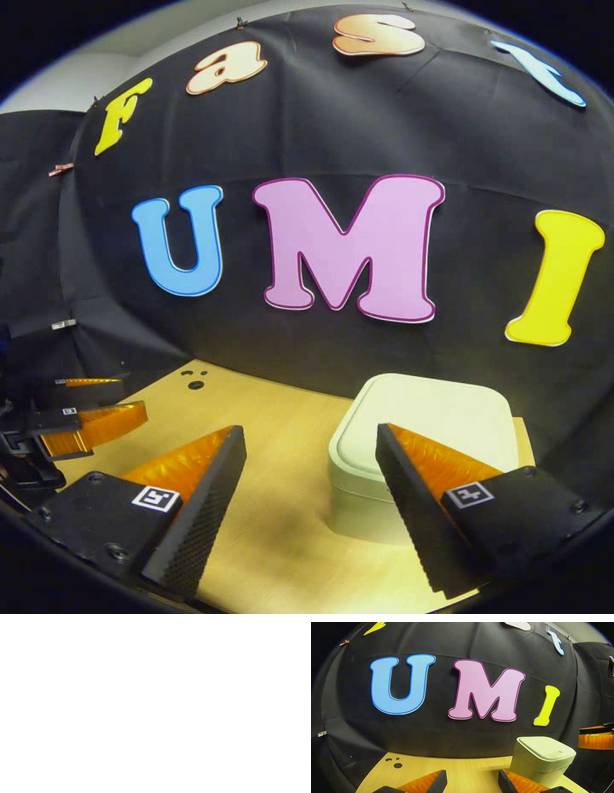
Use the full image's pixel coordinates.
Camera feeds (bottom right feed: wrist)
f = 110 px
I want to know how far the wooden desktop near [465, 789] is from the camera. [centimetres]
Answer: 36.0cm or so.
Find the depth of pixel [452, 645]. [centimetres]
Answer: About 44.0cm from the camera.
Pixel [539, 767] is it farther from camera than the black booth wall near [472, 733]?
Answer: no
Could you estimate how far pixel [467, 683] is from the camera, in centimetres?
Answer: Its depth is about 47.8cm.
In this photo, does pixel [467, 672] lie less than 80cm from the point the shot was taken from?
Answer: yes
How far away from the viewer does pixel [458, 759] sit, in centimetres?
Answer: Approximately 60.2cm.
